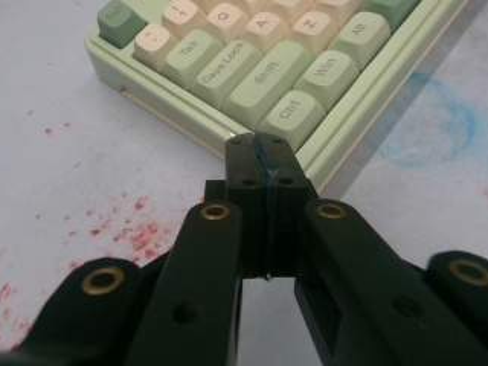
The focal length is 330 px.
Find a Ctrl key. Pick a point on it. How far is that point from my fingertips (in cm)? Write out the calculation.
Where the fingertips would meet: at (251, 169), depth: about 10.8 cm
Ctrl key: at (296, 116), depth: about 12.3 cm
Ahead = object depth - fingertip depth = 12.3 - 10.8 = 1.5 cm
Right of the fingertips: about 1.7 cm
Down from the fingertips: about -2.0 cm
Straight-line distance = sqrt(ahead^2 + right^2 + down^2) = sqrt(1.5^2 + 1.7^2 + (-2.0)^2) = 3.0 cm
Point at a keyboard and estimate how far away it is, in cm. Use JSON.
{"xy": [292, 69], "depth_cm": 13.3}
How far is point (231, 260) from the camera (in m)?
0.06
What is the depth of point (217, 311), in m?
0.05
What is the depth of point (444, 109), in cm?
14.1
